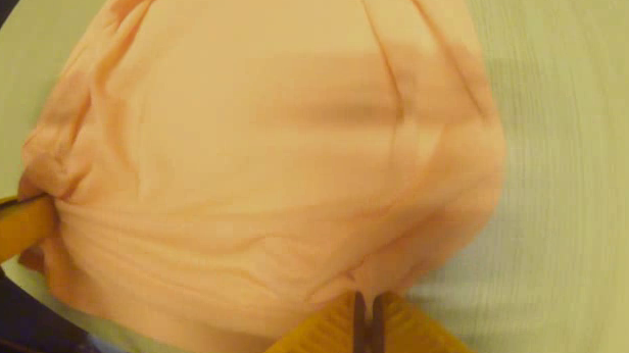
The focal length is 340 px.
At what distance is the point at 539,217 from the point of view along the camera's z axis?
0.426 feet

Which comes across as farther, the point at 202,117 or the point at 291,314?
the point at 202,117

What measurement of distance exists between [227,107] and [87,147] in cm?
10.3

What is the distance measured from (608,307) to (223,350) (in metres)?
0.21

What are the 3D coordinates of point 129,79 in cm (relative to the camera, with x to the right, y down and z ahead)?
(-12.5, -6.8, 18.1)

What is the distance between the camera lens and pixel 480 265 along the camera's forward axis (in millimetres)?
133

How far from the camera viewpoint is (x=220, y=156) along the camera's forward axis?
16.1cm

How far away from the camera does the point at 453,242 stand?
0.14m

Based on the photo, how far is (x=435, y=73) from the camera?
0.487 feet

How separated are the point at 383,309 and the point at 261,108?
4.77 inches

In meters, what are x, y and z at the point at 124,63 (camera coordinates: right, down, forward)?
(-0.134, -0.083, 0.184)

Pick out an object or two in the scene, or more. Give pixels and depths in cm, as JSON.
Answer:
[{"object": "shirt", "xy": [282, 107], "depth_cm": 16.1}]

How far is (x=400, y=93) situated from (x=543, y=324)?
155mm

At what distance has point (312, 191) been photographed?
0.15 m

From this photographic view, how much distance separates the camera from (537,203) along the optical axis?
13.1cm

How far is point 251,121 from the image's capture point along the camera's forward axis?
162 mm

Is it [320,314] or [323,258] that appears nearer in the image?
[320,314]

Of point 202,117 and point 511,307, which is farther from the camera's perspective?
point 202,117
